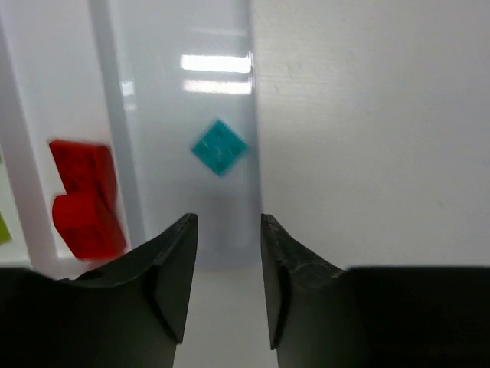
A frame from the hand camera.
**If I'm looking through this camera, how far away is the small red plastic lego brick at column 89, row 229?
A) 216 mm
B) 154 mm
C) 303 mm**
A)

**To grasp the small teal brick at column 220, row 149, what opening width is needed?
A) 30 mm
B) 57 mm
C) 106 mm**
A)

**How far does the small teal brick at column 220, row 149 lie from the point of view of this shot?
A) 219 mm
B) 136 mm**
A)

